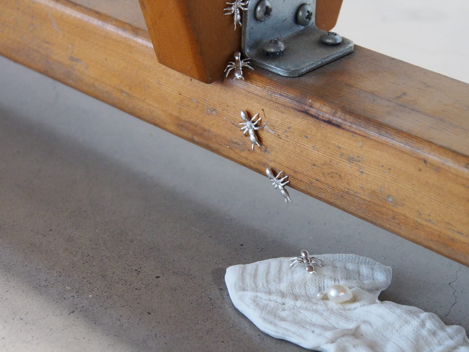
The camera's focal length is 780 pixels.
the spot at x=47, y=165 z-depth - 46.9 cm
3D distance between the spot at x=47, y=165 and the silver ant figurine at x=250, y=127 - 17.7 cm
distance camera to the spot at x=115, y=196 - 44.2 cm
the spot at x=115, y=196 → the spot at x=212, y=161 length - 7.5 cm
